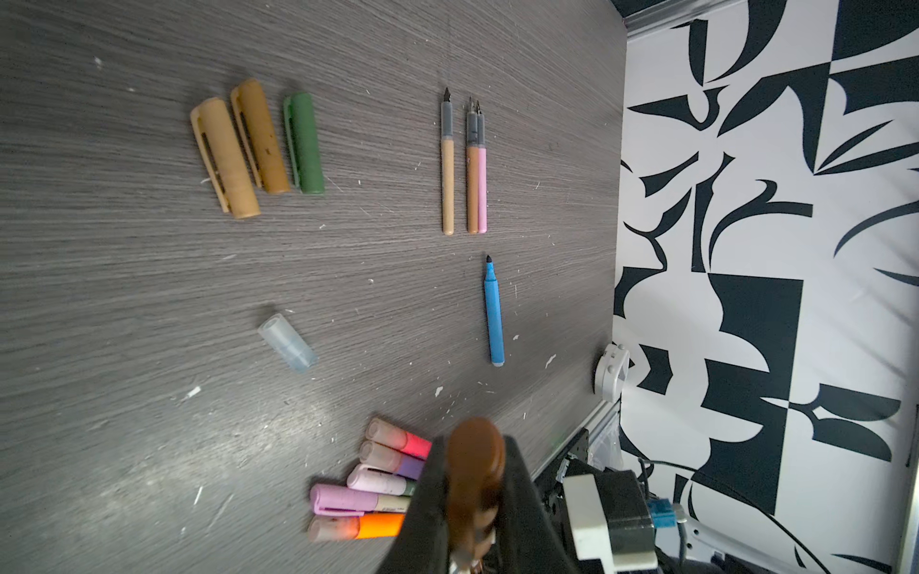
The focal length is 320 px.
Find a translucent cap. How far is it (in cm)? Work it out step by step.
Pixel: (275, 329)
Opposite edges: (267, 320), (308, 367)
Span in pixels = sqrt((308 - 267)^2 + (367 - 320)^2) = 62 px
Physical span ≈ 3.8 cm
Distance from the camera = focal length * physical span / span in pixels = 320 * 3.8 / 62 = 19.6 cm
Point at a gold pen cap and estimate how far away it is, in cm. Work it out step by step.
Pixel: (212, 124)
Opposite edges: (205, 166), (242, 153)
Span in pixels = sqrt((242 - 205)^2 + (166 - 153)^2) = 39 px
Physical span ≈ 2.0 cm
Distance from the camera = focal length * physical span / span in pixels = 320 * 2.0 / 39 = 16.4 cm
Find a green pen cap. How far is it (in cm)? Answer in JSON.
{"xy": [298, 102], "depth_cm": 19.7}
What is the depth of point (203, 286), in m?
0.18
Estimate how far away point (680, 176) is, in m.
0.66
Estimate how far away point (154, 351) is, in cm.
16.6
